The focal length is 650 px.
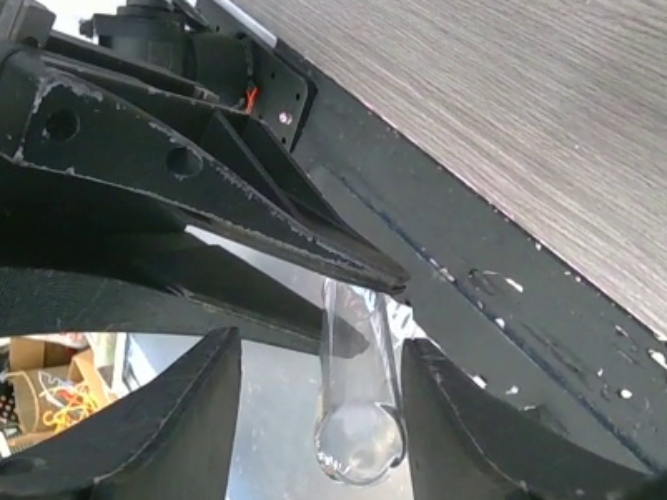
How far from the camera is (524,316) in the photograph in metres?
0.396

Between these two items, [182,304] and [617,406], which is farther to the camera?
[617,406]

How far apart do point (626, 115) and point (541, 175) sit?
58 mm

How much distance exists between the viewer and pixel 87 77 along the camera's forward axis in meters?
0.156

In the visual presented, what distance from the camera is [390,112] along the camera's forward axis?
46.5cm

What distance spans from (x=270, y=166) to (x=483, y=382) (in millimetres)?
264

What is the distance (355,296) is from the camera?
208 millimetres

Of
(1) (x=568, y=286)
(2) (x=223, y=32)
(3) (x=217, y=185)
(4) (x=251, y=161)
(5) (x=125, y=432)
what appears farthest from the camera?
(2) (x=223, y=32)

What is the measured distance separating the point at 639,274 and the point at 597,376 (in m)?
0.063

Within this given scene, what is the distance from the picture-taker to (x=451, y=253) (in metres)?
0.434

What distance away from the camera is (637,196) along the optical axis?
336 mm

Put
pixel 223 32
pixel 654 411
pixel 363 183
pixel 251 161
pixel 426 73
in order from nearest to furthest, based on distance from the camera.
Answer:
pixel 251 161, pixel 654 411, pixel 426 73, pixel 363 183, pixel 223 32

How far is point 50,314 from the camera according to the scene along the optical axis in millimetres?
166

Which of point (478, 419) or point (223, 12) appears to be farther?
point (223, 12)

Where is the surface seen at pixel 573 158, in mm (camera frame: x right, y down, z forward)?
(132, -50, 361)

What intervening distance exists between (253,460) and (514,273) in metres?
0.399

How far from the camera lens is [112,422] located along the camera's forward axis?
0.284 ft

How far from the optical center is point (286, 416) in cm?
61.8

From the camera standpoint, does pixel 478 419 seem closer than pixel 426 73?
Yes

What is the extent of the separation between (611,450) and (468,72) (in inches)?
9.43

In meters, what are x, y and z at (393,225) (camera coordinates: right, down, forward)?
(0.043, -0.018, 0.473)

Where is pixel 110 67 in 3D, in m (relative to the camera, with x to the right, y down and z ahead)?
(-0.063, -0.051, 0.183)

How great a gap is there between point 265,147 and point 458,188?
23.3cm
